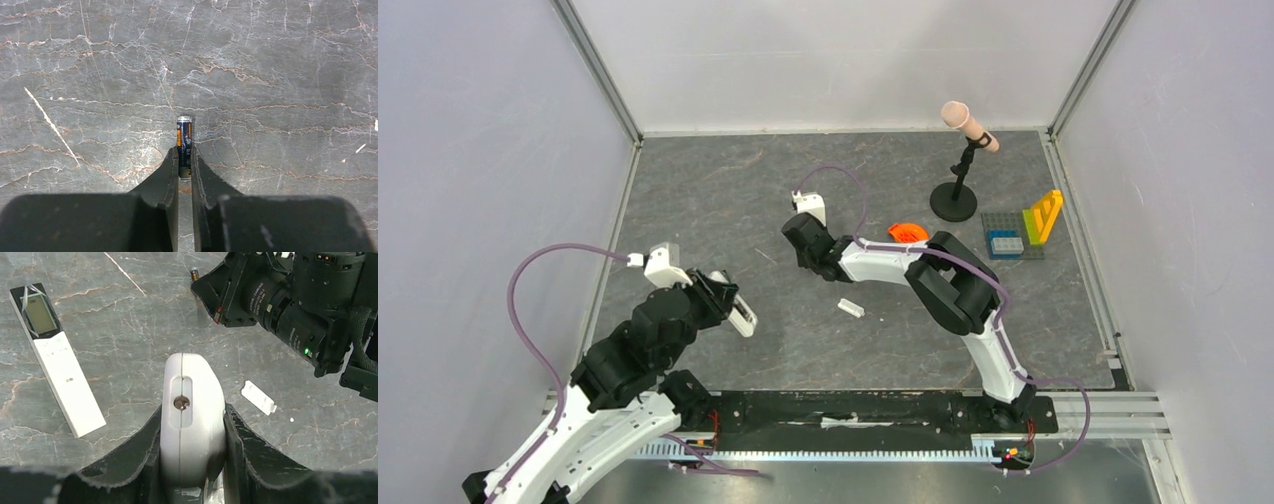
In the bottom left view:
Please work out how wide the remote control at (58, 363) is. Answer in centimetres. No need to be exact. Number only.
3

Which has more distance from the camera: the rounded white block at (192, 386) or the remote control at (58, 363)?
remote control

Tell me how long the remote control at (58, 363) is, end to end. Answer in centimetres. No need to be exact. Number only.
15

